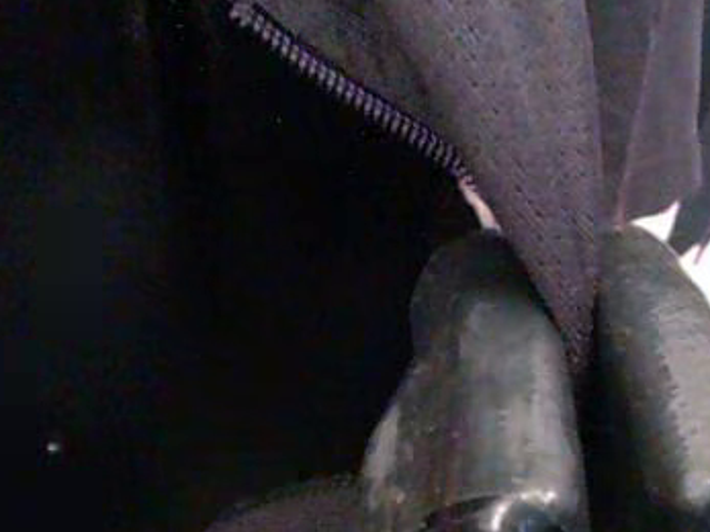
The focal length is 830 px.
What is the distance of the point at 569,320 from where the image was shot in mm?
67

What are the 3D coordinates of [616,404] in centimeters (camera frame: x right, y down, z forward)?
(2.1, 1.1, 6.2)

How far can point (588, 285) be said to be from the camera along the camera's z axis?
6.8cm

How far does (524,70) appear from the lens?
0.070m

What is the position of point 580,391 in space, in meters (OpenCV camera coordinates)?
(0.019, 0.011, 0.068)

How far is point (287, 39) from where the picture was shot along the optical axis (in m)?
0.075

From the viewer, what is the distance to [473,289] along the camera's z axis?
0.219 feet

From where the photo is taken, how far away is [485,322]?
0.065m

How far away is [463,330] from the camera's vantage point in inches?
2.53

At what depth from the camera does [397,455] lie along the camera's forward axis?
57 millimetres

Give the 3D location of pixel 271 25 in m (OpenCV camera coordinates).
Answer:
(-0.007, -0.022, 0.075)

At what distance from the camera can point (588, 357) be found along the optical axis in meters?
0.067
